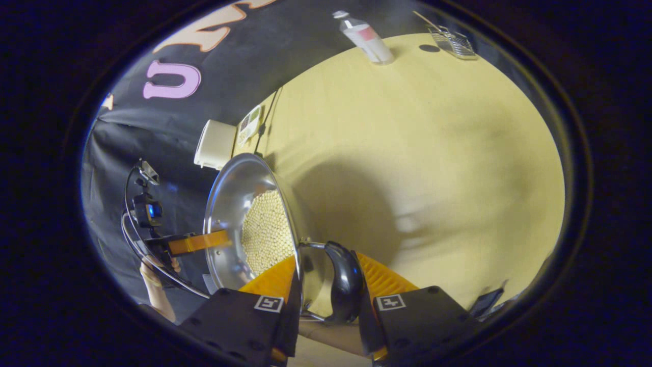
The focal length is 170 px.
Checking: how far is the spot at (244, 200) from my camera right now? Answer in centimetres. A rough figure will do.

27 centimetres

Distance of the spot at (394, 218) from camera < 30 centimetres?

Yes

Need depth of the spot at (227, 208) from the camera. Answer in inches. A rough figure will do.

11 inches

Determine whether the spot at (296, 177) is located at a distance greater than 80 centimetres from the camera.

No

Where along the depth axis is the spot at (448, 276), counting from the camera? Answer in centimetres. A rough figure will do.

15 centimetres

